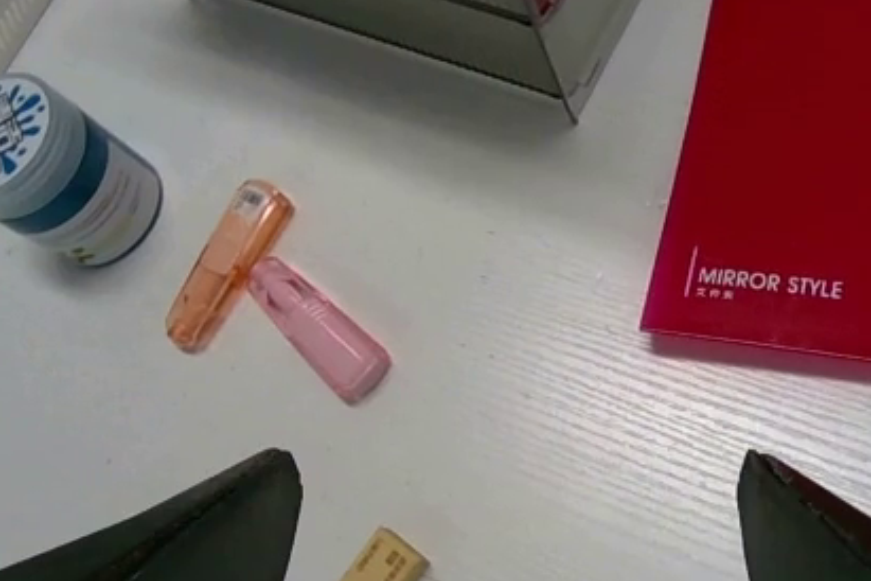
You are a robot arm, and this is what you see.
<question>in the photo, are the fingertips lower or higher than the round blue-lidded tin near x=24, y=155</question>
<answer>The fingertips are lower in the photo.</answer>
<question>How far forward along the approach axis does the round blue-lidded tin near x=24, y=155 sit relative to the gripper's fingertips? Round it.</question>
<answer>Roughly 21 cm.</answer>
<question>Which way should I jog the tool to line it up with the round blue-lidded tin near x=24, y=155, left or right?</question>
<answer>It's left for the round blue-lidded tin near x=24, y=155.</answer>
